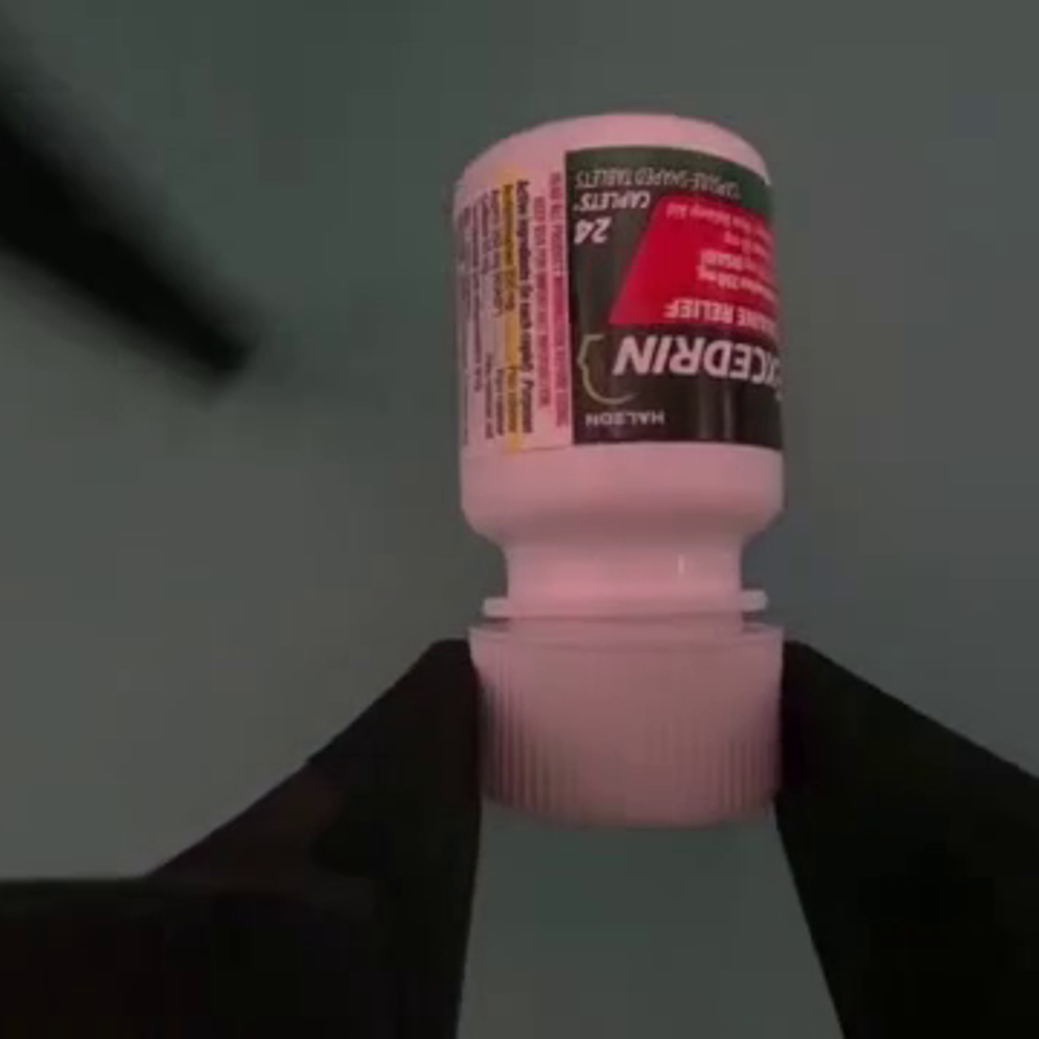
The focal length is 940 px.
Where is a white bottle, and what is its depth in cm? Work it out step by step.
Pixel: (613, 203)
Edges: (610, 116), (632, 820)
Apparent span = sqrt((632 - 610)**2 + (820 - 116)**2) = 704 px
Physical span ~ 6.7 cm
Distance = focal length * physical span / apparent span = 940 * 6.7 / 704 = 8.9 cm
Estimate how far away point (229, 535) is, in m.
0.138
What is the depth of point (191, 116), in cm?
14.7
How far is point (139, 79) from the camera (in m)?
0.148
